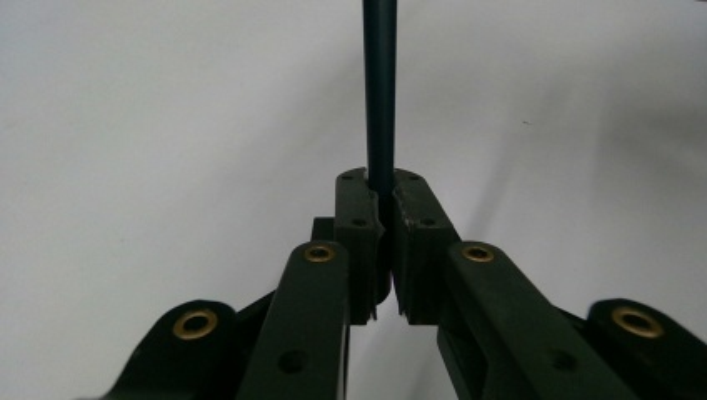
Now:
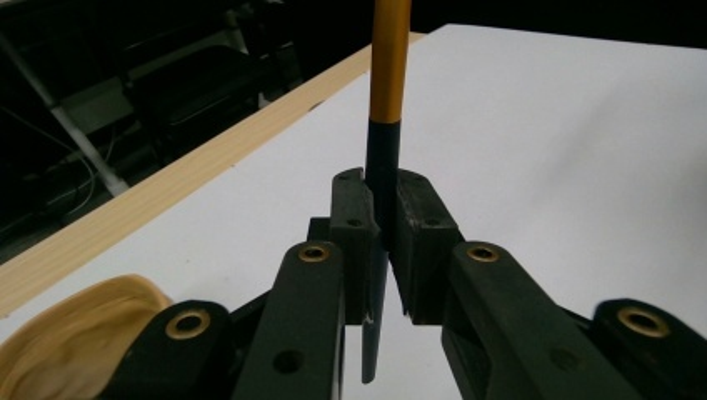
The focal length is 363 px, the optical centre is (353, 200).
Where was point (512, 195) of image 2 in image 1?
[288, 63]
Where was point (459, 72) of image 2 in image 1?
out of view
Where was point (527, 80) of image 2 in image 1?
out of view
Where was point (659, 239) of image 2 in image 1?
[423, 101]
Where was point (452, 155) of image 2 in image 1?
[233, 25]
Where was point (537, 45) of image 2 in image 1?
out of view
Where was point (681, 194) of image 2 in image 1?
[454, 62]
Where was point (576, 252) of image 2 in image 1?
[338, 115]
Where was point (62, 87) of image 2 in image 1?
out of view
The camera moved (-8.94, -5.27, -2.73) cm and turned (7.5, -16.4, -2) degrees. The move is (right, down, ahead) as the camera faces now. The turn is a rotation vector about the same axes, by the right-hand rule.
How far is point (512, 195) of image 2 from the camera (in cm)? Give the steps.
In image 1: (288, 63)
Lens distortion: small
Corrected for the turn = (288, 63) rotated by (-7.5, 16.4, 2) degrees = (397, 116)
Disparity in x = 397 - 512 = -115 px
Pixels from centre = 397 - 353 = 44 px
Depth = (focal length * move right - pixels from centre * move ahead) / disparity = (363 * (-8.94) - 44 * (-2.73)) / (-115) = (-3245.22 - (-120.12)) / (-115) = -3125.1 / (-115) = 27.2 cm
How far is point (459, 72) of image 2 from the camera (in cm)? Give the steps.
In image 1: out of view, so can't triangulate
Depth ~ 42.1 cm
